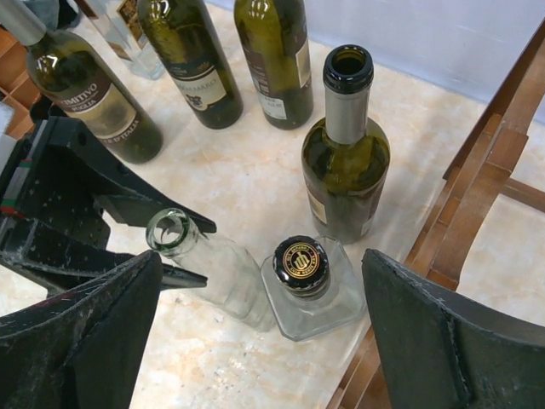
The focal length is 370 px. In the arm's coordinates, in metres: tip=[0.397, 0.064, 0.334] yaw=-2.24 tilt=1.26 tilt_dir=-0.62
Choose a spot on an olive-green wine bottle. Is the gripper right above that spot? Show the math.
Olive-green wine bottle: at (345, 148)
Spot straight below the gripper: (274, 278)
Error right in the image ≈ 0.045 m
Error up in the image ≈ 0.107 m
Image right, in the arm's axes = (cos(yaw), sin(yaw)) = (cos(-2.24), sin(-2.24)) = (-0.620, -0.784)
Image up, in the arm's axes = (-sin(yaw), cos(yaw)) = (0.784, -0.620)
Move = error right × image right + error up × image up = 0.045 × (-0.620, -0.784) + 0.107 × (0.784, -0.620) = (0.056, -0.102) m
Target = tip + move = (0.397, 0.064) + (0.056, -0.102) = (0.453, -0.038) m
Length of the move = √(0.056² + (-0.102)²) = 0.116 m
Lined up (within 0.02 m)? 0.116 ≥ 0.02, so no
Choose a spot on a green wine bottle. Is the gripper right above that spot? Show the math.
Green wine bottle: at (270, 20)
Spot straight below the gripper: (274, 278)
Error right in the image ≈ -0.014 m
Error up in the image ≈ 0.268 m
Image right, in the arm's axes = (cos(yaw), sin(yaw)) = (cos(-2.24), sin(-2.24)) = (-0.620, -0.784)
Image up, in the arm's axes = (-sin(yaw), cos(yaw)) = (0.784, -0.620)
Move = error right × image right + error up × image up = -0.014 × (-0.620, -0.784) + 0.268 × (0.784, -0.620) = (0.219, -0.155) m
Target = tip + move = (0.397, 0.064) + (0.219, -0.155) = (0.616, -0.091) m
Length of the move = √(0.219² + (-0.155)²) = 0.268 m
Lined up (within 0.02 m)? 0.268 ≥ 0.02, so no
